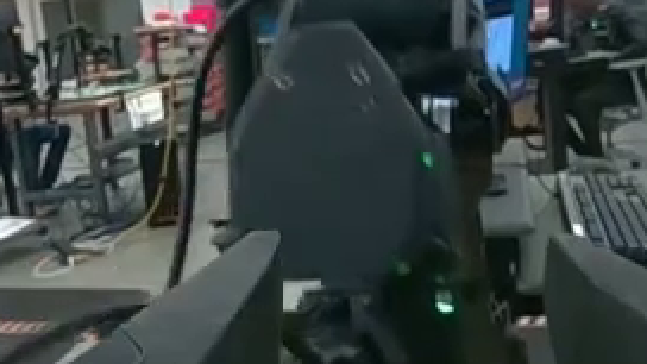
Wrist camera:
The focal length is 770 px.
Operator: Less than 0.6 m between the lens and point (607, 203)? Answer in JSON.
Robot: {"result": false}
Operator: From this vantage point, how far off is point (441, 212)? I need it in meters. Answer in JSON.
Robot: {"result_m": 0.23}
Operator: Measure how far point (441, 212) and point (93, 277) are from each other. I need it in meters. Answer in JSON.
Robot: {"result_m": 3.93}
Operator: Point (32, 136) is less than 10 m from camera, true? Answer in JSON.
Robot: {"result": true}
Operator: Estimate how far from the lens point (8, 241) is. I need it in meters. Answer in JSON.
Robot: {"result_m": 4.51}
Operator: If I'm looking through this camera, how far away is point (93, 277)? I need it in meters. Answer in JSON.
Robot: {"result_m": 3.95}
